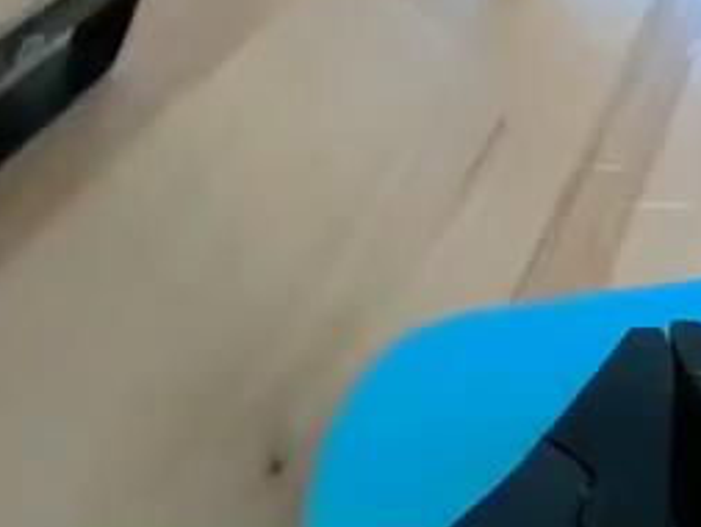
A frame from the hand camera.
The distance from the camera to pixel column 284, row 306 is 0.207 metres.
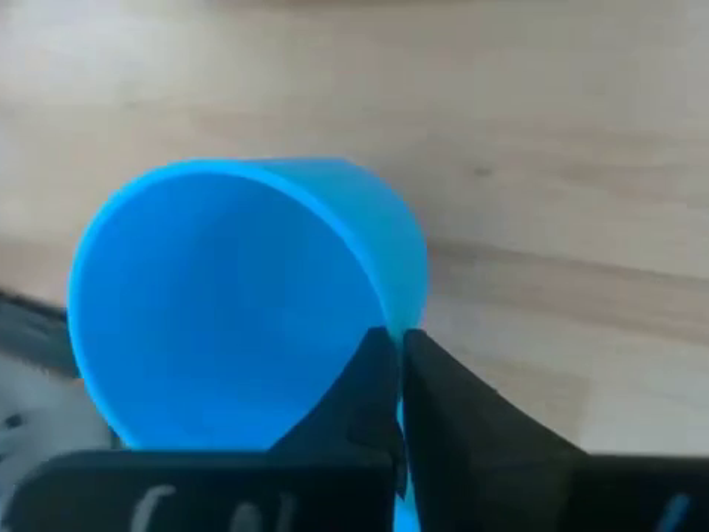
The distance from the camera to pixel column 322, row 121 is 0.220 metres.
